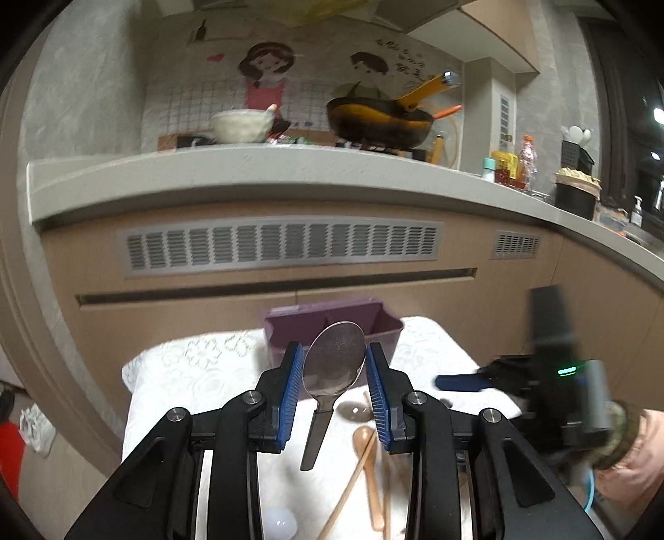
How wide is the vent grille near column 243, row 242, so I know how far to open the claw?
Options: 5.4 centimetres | 7.8 centimetres | 3.8 centimetres
Answer:
7.8 centimetres
Which one is more in the foreground, the large metal spoon near column 335, row 357 or the vent grille near column 243, row 242?
Options: the vent grille | the large metal spoon
Answer:
the large metal spoon
How far away from the viewer does the white bowl near column 238, row 124 sit?
Options: 34.4 centimetres | 17.7 centimetres | 66.8 centimetres | 9.1 centimetres
Answer:
34.4 centimetres
